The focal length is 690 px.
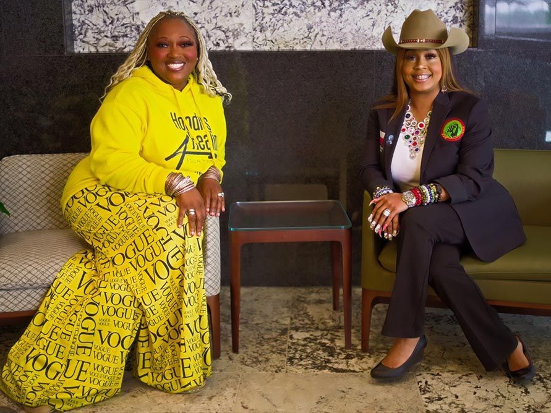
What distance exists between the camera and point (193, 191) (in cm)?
269

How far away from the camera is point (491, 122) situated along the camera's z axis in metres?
3.52

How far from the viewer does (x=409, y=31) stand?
2914mm

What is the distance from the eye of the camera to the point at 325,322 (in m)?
3.29

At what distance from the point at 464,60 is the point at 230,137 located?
4.11ft

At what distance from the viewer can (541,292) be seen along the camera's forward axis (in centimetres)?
266

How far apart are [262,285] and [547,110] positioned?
1.75 m

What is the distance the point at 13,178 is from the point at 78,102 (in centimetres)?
58

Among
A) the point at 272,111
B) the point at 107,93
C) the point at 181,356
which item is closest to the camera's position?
the point at 181,356

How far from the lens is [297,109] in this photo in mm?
3585

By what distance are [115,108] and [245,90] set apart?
0.98m

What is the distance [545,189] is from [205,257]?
1575 millimetres

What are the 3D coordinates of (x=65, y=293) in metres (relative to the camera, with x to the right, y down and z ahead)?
(-0.81, 0.33, 2.68)

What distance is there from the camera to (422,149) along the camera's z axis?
293 cm

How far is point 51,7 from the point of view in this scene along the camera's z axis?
11.4ft

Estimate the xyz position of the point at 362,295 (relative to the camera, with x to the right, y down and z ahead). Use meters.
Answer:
(0.37, 0.37, 2.89)

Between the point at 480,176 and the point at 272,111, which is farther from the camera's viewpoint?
the point at 272,111

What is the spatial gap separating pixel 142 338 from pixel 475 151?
5.03ft

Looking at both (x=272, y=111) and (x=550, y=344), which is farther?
(x=272, y=111)

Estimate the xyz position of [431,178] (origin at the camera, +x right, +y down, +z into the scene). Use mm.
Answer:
(653, -117, 2878)

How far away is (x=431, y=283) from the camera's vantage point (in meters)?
2.69

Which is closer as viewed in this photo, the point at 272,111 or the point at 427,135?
the point at 427,135

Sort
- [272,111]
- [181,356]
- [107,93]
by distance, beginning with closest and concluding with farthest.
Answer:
[181,356]
[107,93]
[272,111]
